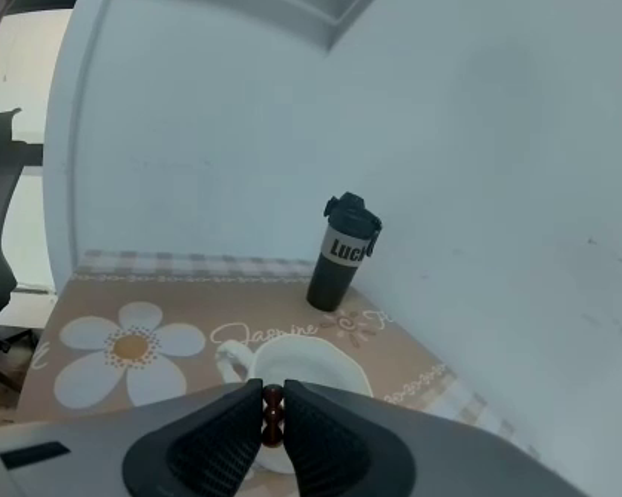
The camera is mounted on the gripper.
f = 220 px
the spoon @ (272, 414) depth from viewpoint: 4 inches.
more distant: the spot at pixel (441, 410) or the spot at pixel (229, 235): The spot at pixel (229, 235).
farther object (the spot at pixel (189, 300) | the dark tumbler @ (345, 251)): The dark tumbler @ (345, 251).
depth at the spot at pixel (233, 211): 37 inches.
excess range of the spot at pixel (259, 244) relative to the spot at pixel (88, 272): 31 inches.
d(the spoon @ (272, 414), the dark tumbler @ (345, 251)): 11 inches.
camera-to-spot at pixel (441, 371) distance: 13 inches.
direct distance the spot at pixel (229, 235)–the spot at pixel (233, 211): 4 inches.
